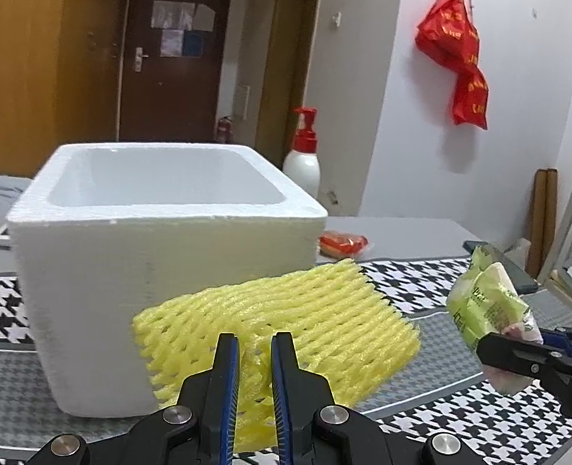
[request] What's the distance from my viewpoint to point <194, 92>? Report lengths in centimetres. Format: JSON
[reply] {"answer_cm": 357}
[request] Please estimate how far point <423, 259> lies from point <479, 5>. Report lengths in centimetres. Format: JSON
[reply] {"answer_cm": 154}
[request] Point <144, 131> to point <40, 388>, how far? Report lengths in centimetres. Format: JSON
[reply] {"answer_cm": 376}
[request] is point <479, 5> nearer to camera compared to point <423, 259>
Format: JSON
[reply] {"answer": false}
[request] Give me the depth of point <56, 130>. Report lengths in centimetres. Format: JSON
[reply] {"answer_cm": 114}
[request] Depth estimate for point <474, 113>, please. Report lengths in centimetres. Format: JSON
[reply] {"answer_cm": 148}
[request] Measured from the camera, is point <144, 131> farther than point <40, 388>? Format: JSON
[reply] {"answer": true}
